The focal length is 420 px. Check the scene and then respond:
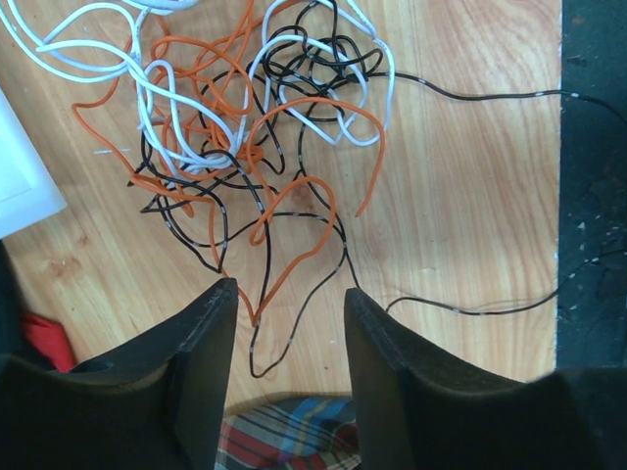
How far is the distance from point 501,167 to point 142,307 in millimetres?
222

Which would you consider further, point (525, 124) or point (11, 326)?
point (11, 326)

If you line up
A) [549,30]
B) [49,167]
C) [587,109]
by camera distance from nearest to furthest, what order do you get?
[549,30] → [587,109] → [49,167]

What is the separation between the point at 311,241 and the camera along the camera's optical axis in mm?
225

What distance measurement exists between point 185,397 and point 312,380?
0.214m

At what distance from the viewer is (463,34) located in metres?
0.170

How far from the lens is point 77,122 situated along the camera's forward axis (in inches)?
8.49

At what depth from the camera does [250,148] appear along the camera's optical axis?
19.4 cm

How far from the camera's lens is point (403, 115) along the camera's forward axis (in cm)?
18.8

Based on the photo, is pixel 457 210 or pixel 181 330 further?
pixel 457 210

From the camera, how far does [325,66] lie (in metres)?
0.184

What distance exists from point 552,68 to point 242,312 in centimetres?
19.7

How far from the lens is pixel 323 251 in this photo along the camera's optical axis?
226 millimetres

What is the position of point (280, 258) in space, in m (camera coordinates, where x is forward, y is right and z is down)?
(0.233, -0.018, 0.013)

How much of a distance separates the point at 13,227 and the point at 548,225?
0.253 meters

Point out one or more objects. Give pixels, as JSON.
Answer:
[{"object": "cables", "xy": [247, 137]}]

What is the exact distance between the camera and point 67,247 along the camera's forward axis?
0.838 ft

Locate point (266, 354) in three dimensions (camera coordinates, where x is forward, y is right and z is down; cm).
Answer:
(26.7, -3.0, 7.6)
